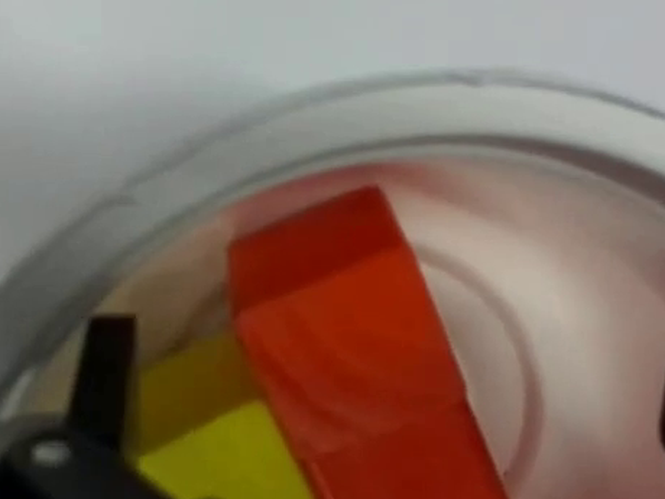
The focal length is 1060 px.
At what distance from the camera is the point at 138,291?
0.185m

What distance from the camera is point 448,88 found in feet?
0.444

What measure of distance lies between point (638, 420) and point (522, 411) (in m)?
0.022

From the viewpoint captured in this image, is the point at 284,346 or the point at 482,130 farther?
the point at 284,346

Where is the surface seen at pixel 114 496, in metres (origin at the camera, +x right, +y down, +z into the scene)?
(-0.022, 0.025, 0.106)

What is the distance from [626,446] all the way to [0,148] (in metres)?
0.129

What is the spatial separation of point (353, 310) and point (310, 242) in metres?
0.014

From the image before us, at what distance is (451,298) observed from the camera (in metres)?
0.204

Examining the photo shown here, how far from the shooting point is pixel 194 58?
0.186 m

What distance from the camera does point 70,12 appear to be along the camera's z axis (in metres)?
0.179

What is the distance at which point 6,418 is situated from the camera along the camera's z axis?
0.426 ft

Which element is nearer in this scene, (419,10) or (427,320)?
(427,320)

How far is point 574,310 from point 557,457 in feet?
0.111

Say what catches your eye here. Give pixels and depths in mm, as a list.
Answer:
- white bowl [499,106]: 134 mm
- yellow block [250,469]: 171 mm
- red-orange elongated block [380,397]: 170 mm

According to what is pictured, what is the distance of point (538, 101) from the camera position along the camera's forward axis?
0.440 feet

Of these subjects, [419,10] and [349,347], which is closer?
[349,347]

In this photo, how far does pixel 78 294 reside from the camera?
141 mm

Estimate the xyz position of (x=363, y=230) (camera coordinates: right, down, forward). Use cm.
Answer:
(0.5, -0.3, 17.1)
